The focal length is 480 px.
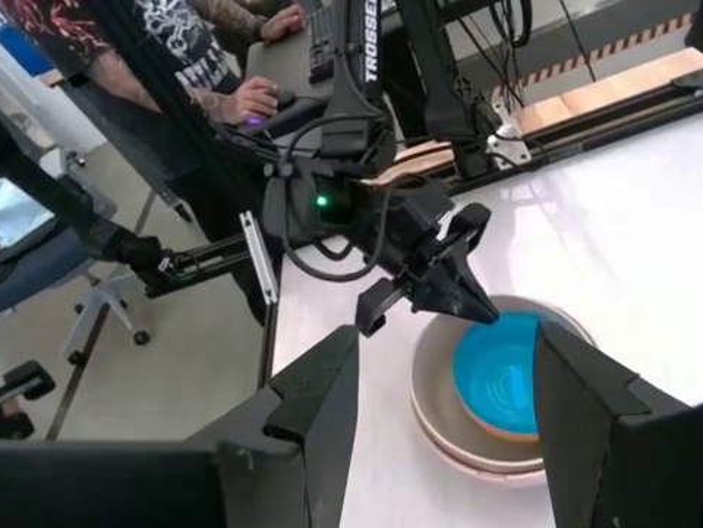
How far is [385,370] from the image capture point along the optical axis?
60.3 cm

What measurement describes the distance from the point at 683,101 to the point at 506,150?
26.6cm

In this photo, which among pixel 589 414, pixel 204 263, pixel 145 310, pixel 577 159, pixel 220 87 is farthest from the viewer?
pixel 145 310

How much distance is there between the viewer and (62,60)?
1093mm

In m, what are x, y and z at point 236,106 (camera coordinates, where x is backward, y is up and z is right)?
(-1.095, 0.361, -0.263)

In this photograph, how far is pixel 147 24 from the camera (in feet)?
3.891

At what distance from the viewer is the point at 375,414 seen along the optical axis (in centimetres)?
56.7

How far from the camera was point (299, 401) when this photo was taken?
0.073 m

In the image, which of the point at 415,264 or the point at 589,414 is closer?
the point at 589,414

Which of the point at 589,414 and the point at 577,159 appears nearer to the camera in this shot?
the point at 589,414

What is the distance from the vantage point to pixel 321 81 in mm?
1121

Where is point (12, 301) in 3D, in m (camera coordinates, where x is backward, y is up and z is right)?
(-1.953, -0.152, -1.372)

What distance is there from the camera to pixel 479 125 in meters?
0.692

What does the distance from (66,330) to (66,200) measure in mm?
2121

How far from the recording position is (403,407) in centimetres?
56.0

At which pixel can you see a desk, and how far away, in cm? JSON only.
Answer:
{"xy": [284, 63], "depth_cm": 129.0}

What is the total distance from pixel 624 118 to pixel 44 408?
8.211ft

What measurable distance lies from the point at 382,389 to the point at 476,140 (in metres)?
0.393
